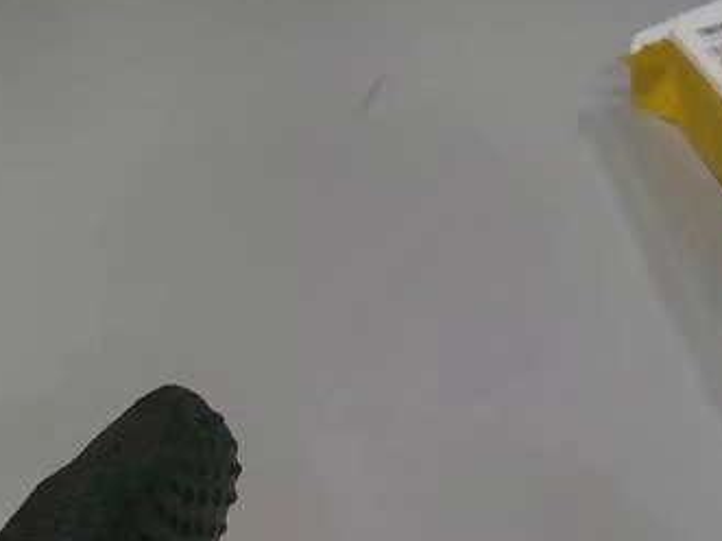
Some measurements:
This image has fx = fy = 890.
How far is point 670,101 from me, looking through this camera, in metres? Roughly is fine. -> approximately 0.29 m
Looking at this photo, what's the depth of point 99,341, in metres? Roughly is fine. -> approximately 0.23 m
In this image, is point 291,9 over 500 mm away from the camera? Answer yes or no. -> no
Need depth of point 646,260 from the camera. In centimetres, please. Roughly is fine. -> approximately 23 cm
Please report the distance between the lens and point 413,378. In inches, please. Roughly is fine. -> approximately 8 in
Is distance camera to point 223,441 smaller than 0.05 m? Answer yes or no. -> no
